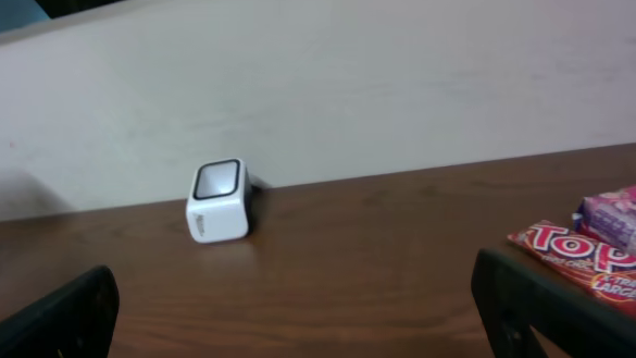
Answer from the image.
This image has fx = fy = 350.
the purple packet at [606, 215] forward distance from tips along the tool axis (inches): 8
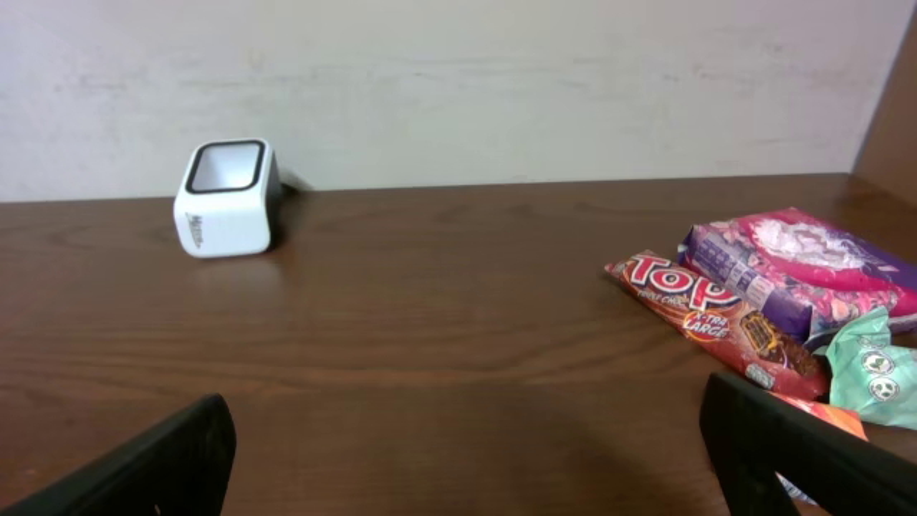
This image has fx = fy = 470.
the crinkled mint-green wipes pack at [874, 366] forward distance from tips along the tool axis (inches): 6
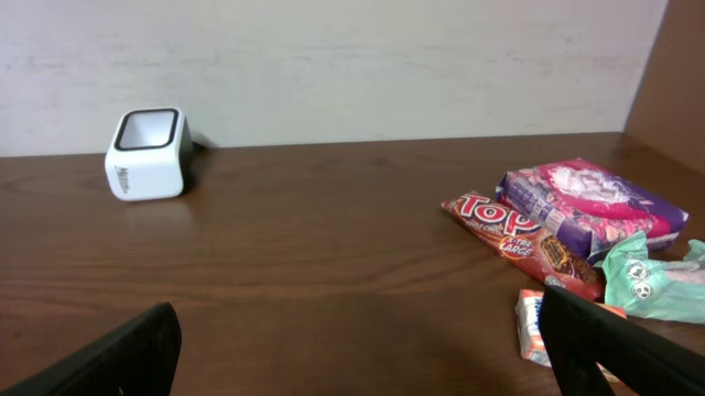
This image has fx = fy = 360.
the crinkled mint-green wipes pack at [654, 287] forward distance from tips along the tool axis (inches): 6
